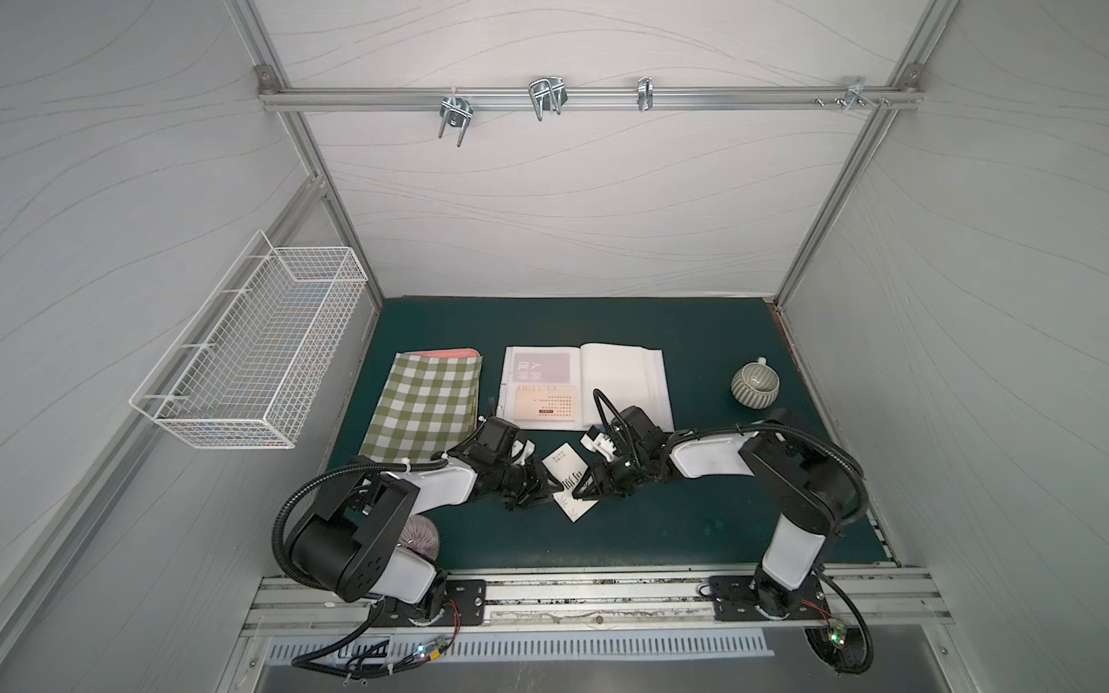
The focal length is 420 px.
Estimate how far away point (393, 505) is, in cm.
46.1
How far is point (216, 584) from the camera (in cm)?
67.8
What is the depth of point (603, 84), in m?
0.821
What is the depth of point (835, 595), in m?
0.734
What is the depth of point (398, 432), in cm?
96.1
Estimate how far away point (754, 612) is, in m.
0.740
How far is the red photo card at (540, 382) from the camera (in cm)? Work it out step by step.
Edges: (512, 380), (569, 383)
Actual size ≈ 14.3 cm
Size in pixels = √((569 − 512)² + (383 − 380)²) = 57 px
Depth = focal length × actual size ÷ size in pixels = 420 × 14.3 ÷ 57 = 105.4 cm
